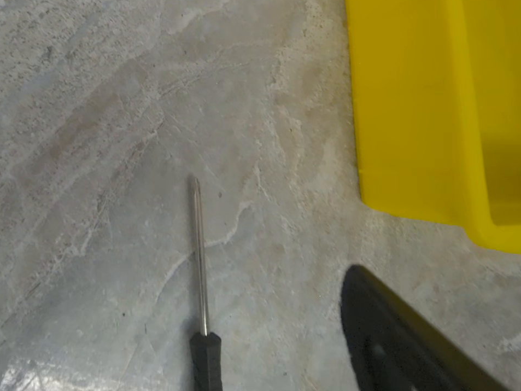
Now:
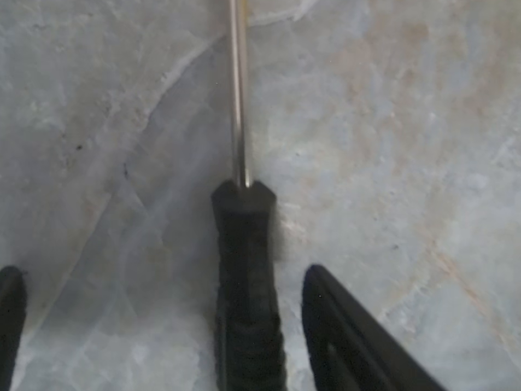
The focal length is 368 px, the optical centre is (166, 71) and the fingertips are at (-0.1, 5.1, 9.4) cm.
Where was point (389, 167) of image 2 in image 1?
[276, 322]
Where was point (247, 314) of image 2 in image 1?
out of view
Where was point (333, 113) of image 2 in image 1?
[245, 292]
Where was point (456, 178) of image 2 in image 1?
[309, 328]
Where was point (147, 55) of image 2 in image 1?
[158, 263]
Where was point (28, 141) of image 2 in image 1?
[99, 312]
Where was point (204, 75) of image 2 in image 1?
[184, 272]
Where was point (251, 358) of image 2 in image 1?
out of view
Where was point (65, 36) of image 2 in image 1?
[122, 254]
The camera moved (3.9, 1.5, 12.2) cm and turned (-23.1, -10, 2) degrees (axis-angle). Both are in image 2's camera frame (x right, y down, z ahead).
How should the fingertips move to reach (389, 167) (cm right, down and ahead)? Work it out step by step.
Same point in image 1: (276, 322)
Lens distortion: small, but non-square pixels can throw off triangulation
Depth ≈ 10.7 cm
Right of the camera ≈ 6.5 cm
Down from the camera ≈ 2.6 cm
Offset = (right, down, depth) − fingertips = (6.5, 2.6, 10.7) − (-0.1, 5.1, 9.4) = (6.6, -2.5, 1.3) cm
Would the fingertips close on that exact spot? no
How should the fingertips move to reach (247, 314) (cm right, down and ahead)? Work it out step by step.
Same point in image 1: out of view, so can't triangulate
Depth ≈ 9.2 cm
Right of the camera ≈ 2.0 cm
Down from the camera ≈ 5.6 cm
Offset = (right, down, depth) − fingertips = (2.0, 5.6, 9.2) − (-0.1, 5.1, 9.4) = (2.1, 0.5, -0.2) cm
Would the fingertips close on that exact spot? maybe
